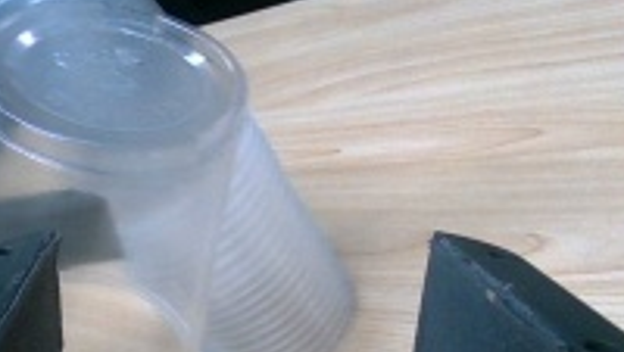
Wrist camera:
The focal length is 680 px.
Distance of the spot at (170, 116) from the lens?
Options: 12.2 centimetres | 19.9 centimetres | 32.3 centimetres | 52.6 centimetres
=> 12.2 centimetres
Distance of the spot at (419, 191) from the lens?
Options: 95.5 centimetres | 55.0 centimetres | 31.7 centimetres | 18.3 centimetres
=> 31.7 centimetres
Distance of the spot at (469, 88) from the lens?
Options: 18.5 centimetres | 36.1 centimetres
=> 36.1 centimetres
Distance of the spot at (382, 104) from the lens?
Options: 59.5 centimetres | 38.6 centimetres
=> 38.6 centimetres
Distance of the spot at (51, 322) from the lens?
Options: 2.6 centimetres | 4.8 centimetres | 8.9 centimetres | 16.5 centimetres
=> 8.9 centimetres
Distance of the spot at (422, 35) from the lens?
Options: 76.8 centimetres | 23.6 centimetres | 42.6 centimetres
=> 42.6 centimetres
